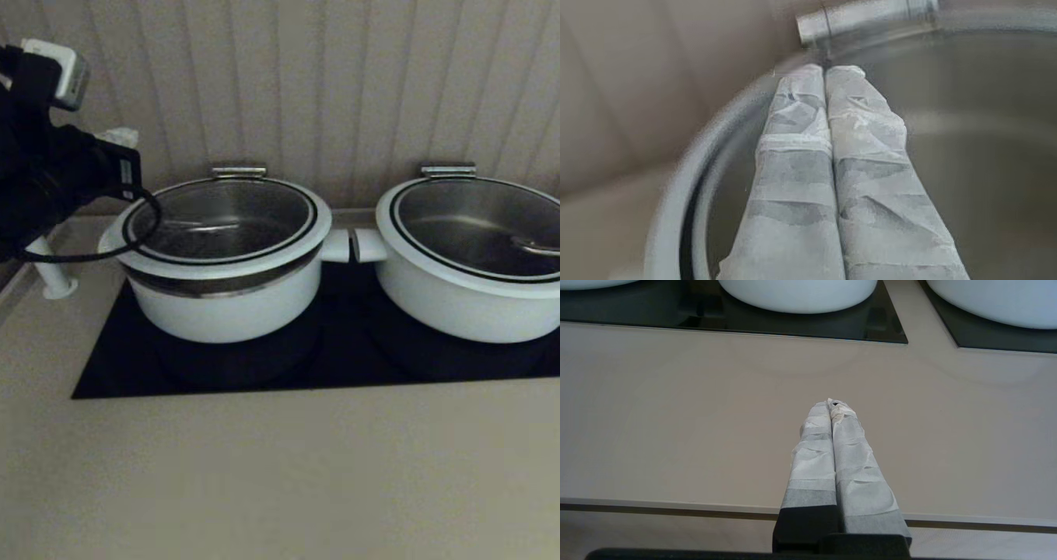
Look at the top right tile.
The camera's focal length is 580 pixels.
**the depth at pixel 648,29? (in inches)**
approx. 17.0 in

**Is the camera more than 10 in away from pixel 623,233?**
yes

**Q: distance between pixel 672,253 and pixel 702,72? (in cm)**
approx. 19.1 cm

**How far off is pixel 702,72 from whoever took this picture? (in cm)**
approx. 47.4 cm

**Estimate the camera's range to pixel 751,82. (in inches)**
approx. 19.4 in

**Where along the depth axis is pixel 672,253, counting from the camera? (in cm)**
approx. 32.6 cm

